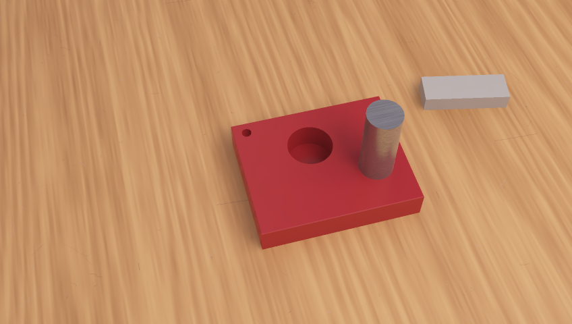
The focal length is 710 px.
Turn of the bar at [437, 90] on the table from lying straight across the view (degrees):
2
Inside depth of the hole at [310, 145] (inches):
0.8
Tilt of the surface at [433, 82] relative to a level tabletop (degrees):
0
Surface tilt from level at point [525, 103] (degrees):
0
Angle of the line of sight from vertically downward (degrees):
35
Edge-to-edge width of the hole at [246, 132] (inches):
0.3
